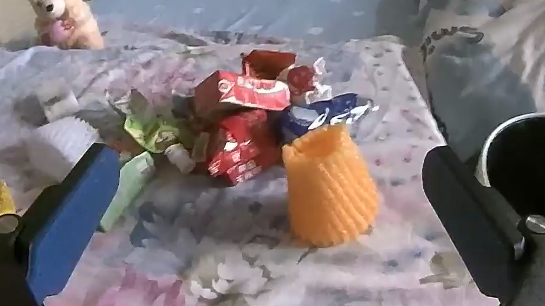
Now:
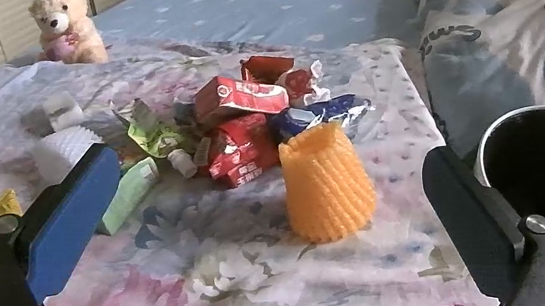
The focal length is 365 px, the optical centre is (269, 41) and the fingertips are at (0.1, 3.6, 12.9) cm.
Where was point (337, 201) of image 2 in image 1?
[341, 205]
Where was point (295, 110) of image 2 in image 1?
[298, 109]
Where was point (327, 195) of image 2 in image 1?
[331, 199]
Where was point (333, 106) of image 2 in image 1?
[336, 105]
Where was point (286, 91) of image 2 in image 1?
[288, 87]
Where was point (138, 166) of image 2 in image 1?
[134, 161]
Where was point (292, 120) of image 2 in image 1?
[294, 119]
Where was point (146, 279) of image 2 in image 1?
[143, 279]
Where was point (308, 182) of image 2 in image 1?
[312, 186]
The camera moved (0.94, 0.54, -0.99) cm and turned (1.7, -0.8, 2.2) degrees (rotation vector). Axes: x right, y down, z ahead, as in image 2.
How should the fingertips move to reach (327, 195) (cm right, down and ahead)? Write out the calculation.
Same point in image 1: (331, 199)
Lens distortion: too large to triangulate
Depth by eye ≈ 22.2 cm
Right of the camera ≈ 3.8 cm
Down from the camera ≈ 10.1 cm
From the fingertips = (right, down, depth) - fingertips = (3.8, 10.1, 22.2) - (0.1, 3.6, 12.9) = (3.7, 6.5, 9.3) cm
Between the fingers? no
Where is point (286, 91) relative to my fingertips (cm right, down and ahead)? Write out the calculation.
Same point in image 1: (288, 87)
Lens distortion: small
Without the rotation = (288, 87) rotated by (-1.7, 0.8, -2.2) degrees = (295, 97)
Shift in x = 295 - 286 = 9 px, too small to triangulate
Depth by eye ≈ 38.9 cm
Right of the camera = (x - centre x) · depth / focal length = (286 - 269) · 38.9 / 365 = 1.8 cm
Down from the camera = (y - centre y) · depth / focal length = (91 - 41) · 38.9 / 365 = 5.3 cm
From the fingertips = (right, down, depth) - fingertips = (1.8, 5.3, 38.9) - (0.1, 3.6, 12.9) = (1.7, 1.7, 26.0) cm
Between the fingers? no
